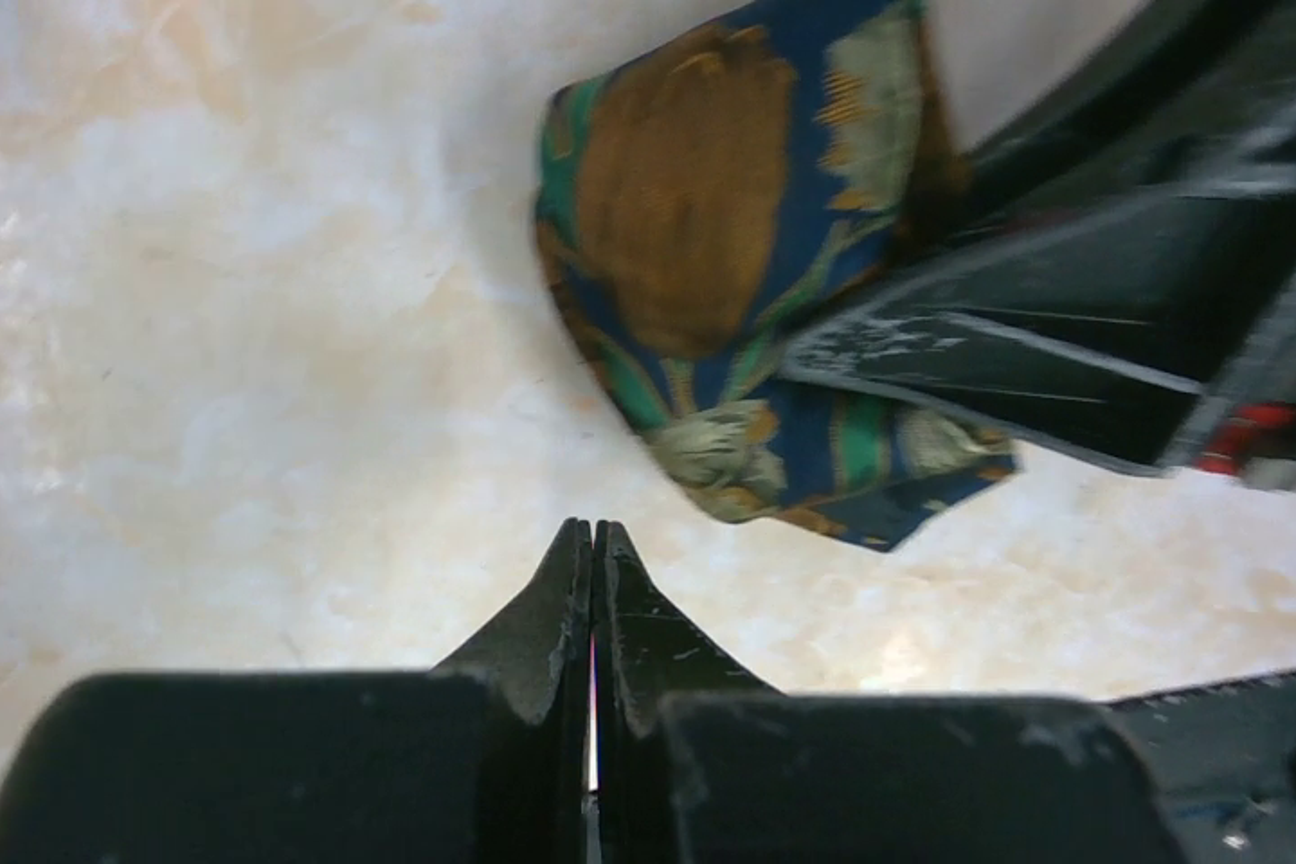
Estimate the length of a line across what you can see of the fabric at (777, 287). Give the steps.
Real span ~ 7.1 cm
Edges: (577, 343), (922, 247)
Span in the image = sqrt((922 - 577)**2 + (343 - 247)**2) = 358 px
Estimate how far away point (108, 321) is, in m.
0.165
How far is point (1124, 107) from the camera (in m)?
0.140
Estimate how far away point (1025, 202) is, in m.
0.139
